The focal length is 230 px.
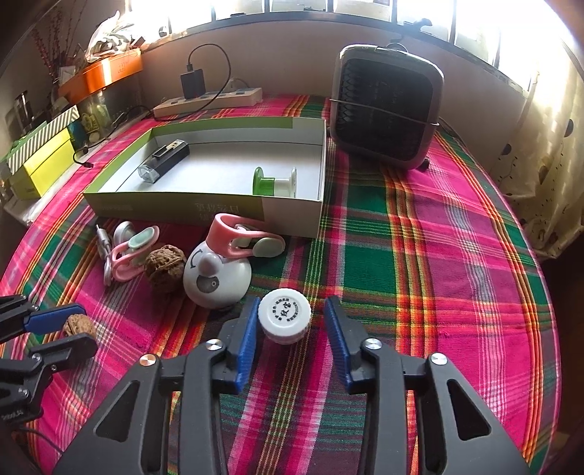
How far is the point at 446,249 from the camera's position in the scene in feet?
0.51

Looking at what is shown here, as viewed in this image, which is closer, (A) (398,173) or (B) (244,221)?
(B) (244,221)

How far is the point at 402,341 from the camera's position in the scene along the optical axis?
113 mm

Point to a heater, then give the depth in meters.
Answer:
(384, 109), 0.178 meters

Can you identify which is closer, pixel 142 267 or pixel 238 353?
pixel 238 353

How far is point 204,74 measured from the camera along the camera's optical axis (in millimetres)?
415

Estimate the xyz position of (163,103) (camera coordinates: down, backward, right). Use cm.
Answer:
(-34.4, -40.2, -30.9)

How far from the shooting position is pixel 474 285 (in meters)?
0.13

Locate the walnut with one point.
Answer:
(78, 325)

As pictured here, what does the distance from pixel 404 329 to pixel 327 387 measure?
0.189ft

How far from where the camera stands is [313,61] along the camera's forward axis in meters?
0.37

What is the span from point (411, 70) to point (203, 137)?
25.4 cm

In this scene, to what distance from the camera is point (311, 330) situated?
12.0cm

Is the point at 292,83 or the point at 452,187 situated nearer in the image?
the point at 452,187

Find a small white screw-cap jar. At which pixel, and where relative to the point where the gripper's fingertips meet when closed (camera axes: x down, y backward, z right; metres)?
(285, 320), offset (0.000, 0.024, -0.004)

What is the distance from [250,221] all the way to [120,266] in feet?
0.34

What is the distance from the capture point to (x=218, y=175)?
21.3 cm

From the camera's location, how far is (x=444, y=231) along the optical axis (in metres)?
0.17

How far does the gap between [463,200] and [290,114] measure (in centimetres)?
29.6

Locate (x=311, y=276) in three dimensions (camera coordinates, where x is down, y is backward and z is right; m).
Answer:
(0.020, -0.142, 0.013)
